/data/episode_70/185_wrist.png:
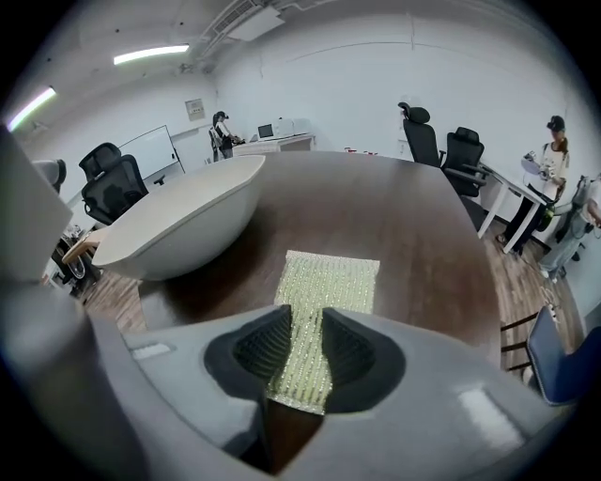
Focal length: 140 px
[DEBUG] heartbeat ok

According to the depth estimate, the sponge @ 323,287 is 13.4 cm from the camera.
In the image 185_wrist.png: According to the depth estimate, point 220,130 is 244.1 cm from the camera.
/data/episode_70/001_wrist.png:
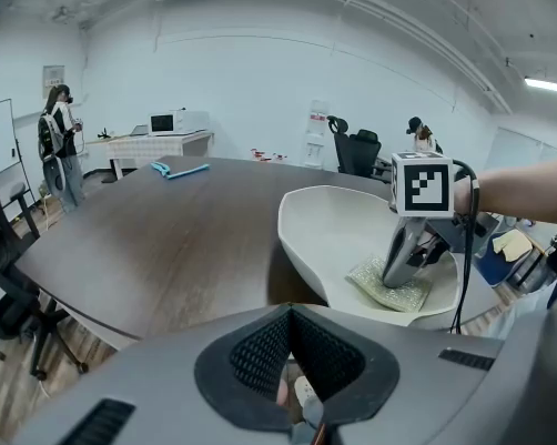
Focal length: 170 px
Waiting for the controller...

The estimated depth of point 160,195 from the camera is 43.6 cm.
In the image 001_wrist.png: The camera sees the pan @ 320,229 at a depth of 35.0 cm.
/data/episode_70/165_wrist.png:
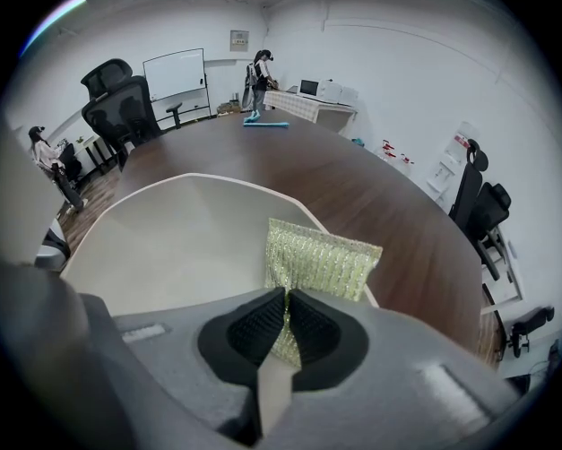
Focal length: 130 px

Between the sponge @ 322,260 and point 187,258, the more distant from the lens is point 187,258.
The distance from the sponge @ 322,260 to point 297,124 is 63.5 cm.
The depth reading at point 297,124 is 52.4 cm.
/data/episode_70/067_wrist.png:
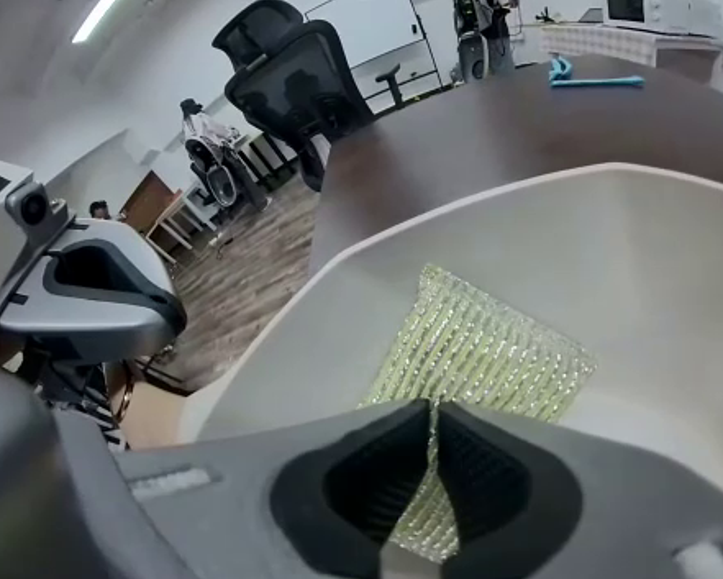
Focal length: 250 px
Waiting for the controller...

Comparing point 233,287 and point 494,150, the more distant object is point 233,287.
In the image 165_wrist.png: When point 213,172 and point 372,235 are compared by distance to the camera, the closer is point 372,235.
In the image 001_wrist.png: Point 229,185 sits 53.6 cm from the camera.
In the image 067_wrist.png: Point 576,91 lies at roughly 26.1 cm from the camera.
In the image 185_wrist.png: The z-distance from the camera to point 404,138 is 150.9 cm.
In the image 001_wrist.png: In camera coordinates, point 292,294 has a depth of 23.8 cm.
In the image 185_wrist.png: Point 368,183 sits 32.9 cm from the camera.
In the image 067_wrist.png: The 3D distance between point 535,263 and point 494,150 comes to 25.7 cm.
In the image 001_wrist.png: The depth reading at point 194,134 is 178.4 cm.
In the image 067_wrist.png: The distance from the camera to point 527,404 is 10.0 cm.
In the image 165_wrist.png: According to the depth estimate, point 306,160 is 34.1 cm from the camera.
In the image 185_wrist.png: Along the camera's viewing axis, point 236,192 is 13.9 cm out.
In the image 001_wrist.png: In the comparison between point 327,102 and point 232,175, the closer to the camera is point 232,175.
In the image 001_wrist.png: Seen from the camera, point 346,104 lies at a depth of 217.6 cm.
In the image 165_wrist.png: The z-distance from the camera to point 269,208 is 13.2 cm.
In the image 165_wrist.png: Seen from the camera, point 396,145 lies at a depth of 146.3 cm.
